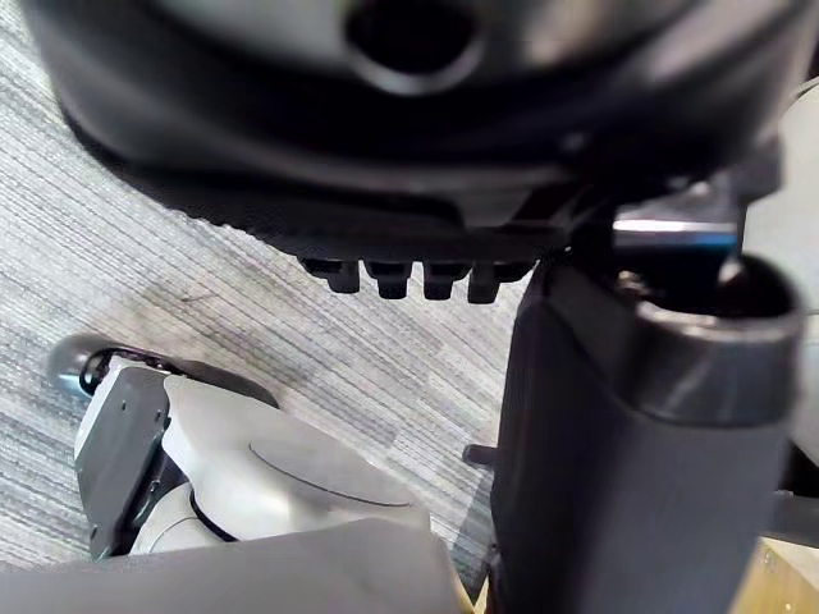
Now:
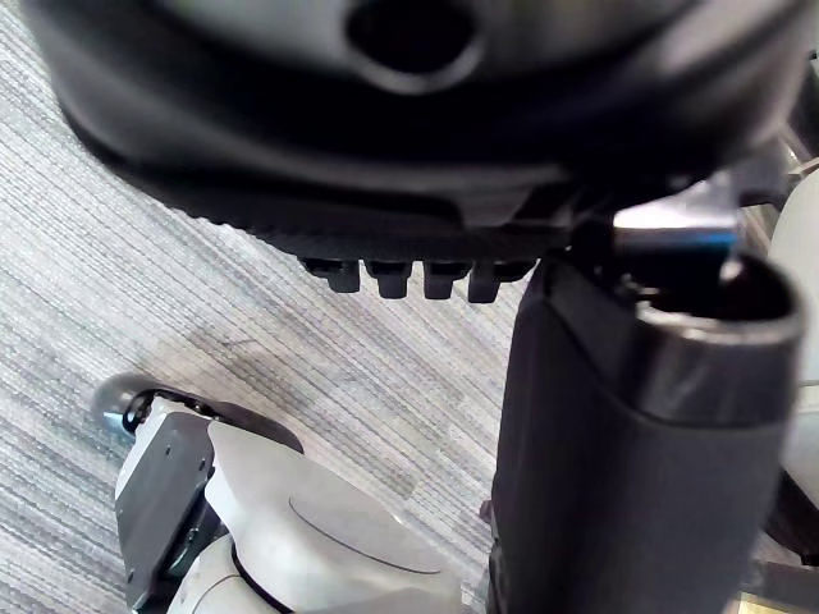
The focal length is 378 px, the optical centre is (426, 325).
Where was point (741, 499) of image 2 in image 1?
moved
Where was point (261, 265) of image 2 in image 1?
hidden
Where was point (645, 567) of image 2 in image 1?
moved
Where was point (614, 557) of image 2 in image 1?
moved
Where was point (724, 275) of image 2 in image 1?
on the gripper
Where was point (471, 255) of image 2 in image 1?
on the gripper
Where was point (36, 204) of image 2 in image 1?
out of view
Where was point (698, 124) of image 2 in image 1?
on the gripper
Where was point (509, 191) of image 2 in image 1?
on the gripper
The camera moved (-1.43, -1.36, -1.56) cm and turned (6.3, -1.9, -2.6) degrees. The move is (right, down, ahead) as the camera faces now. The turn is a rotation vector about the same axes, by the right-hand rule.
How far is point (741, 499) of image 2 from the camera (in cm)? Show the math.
Same point in image 1: it moved, so can't triangulate
Depth ≈ 4.4 cm
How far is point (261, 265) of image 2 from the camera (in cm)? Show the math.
Same point in image 1: hidden, so can't triangulate
Depth ≈ 43.0 cm
